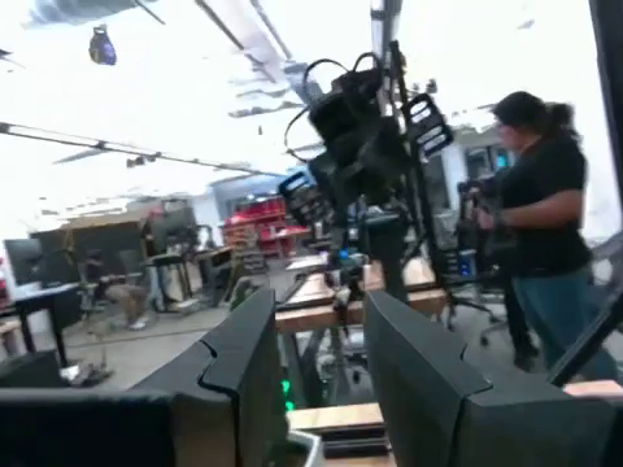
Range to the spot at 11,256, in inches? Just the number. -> 163.1
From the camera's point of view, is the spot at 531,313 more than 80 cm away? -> yes
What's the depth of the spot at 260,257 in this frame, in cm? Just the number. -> 587.9
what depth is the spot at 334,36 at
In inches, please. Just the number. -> 164.9
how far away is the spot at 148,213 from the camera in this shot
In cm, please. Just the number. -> 572.1
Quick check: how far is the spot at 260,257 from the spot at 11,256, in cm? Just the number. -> 294.9
